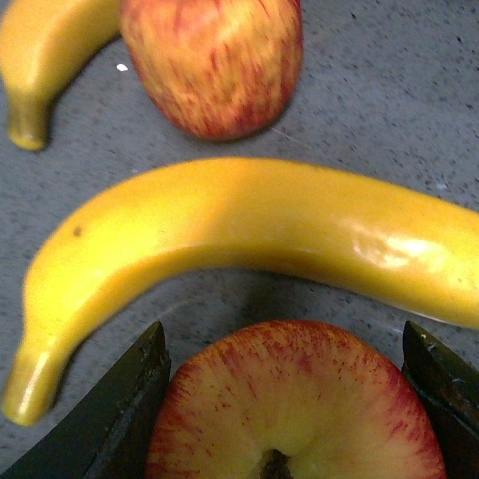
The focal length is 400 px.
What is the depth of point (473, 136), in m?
0.166
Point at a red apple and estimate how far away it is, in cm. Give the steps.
Location: (296, 420)
Endpoints: (165, 400), (418, 400)
Span in pixels = 418 − 165 = 253 px
True span ≈ 5.1 cm
Distance = focal length × true span ÷ span in pixels = 400 × 5.1 ÷ 253 = 8.1 cm
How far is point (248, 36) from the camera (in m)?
0.128
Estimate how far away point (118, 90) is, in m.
0.203
